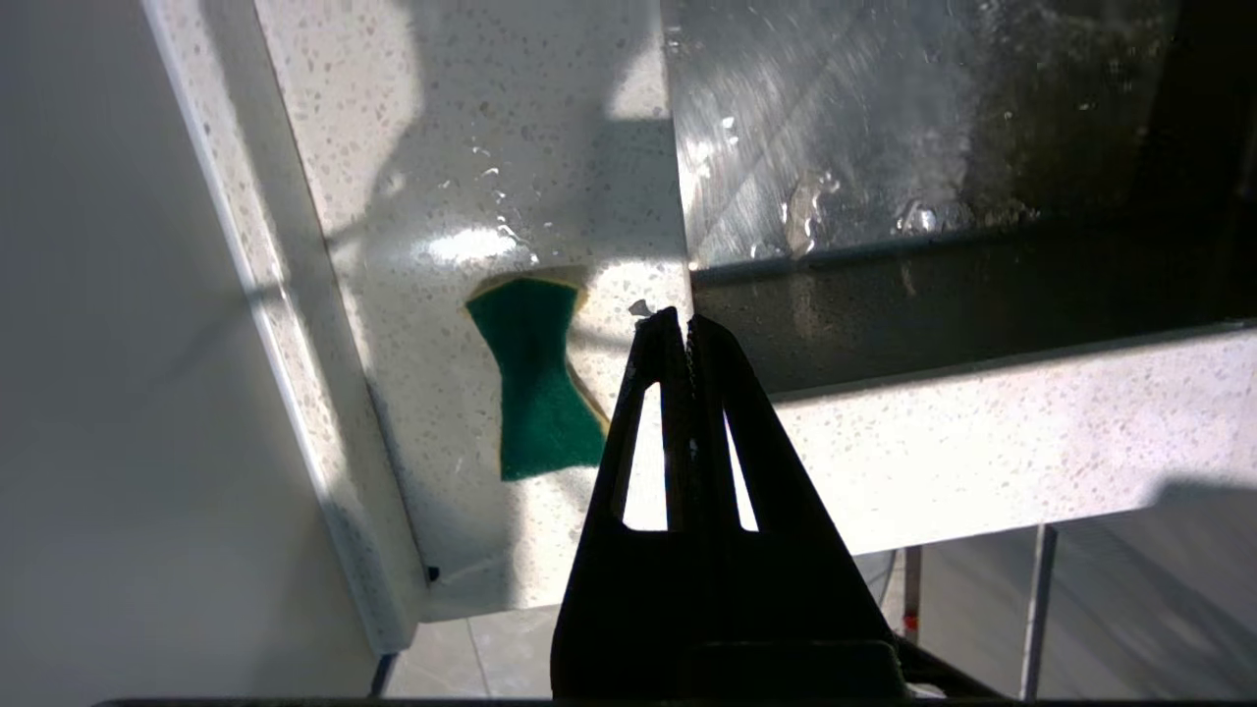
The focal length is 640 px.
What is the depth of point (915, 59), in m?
0.470
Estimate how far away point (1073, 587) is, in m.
0.818
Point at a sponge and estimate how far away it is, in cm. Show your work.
Position in the image: (521, 310)
Edge pixels: (518, 279), (557, 470)
Size in pixels = sqrt((557 - 518)**2 + (470 - 279)**2) = 195 px
Real size ~ 8.9 cm
Distance from the camera = focal length * real size / size in pixels = 640 * 8.9 / 195 = 29.2 cm
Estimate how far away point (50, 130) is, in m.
0.157
